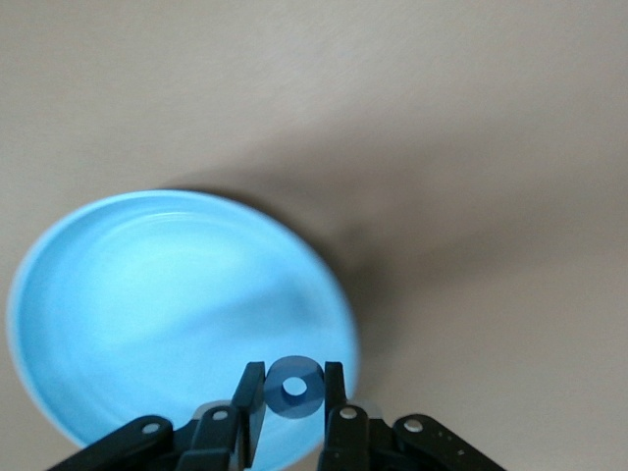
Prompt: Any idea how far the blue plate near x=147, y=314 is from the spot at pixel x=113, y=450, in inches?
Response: roughly 5.6 inches

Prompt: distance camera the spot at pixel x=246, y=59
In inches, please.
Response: roughly 7.6 inches

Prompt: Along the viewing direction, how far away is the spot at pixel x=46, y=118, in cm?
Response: roughly 20.3 centimetres

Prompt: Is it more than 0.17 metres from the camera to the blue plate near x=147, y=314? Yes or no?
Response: yes

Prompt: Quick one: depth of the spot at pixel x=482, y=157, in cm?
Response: roughly 20.6 centimetres

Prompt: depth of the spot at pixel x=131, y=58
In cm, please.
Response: roughly 19.4 centimetres

